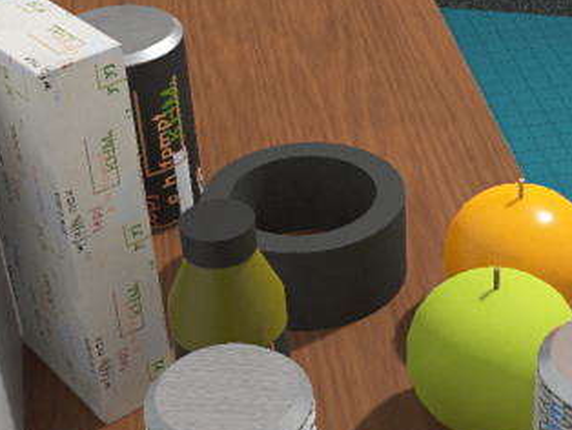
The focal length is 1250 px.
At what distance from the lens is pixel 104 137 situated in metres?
0.505

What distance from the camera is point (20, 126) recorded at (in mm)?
508

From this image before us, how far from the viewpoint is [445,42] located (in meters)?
0.880

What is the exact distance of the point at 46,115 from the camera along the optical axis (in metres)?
0.484

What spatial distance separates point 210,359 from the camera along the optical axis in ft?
1.303

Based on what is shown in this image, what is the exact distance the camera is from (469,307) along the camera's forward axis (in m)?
0.517
